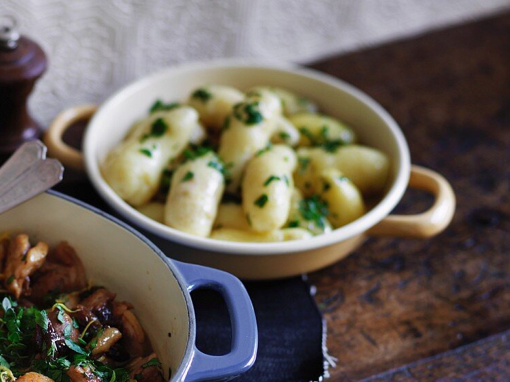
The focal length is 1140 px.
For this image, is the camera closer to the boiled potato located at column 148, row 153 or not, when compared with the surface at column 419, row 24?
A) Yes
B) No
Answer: A
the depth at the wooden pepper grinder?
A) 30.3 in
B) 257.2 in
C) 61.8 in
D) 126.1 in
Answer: A
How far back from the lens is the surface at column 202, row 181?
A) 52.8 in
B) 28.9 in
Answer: B
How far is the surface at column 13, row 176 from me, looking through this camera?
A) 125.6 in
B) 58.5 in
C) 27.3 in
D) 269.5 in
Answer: C
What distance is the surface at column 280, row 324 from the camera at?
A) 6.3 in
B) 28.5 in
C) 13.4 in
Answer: B
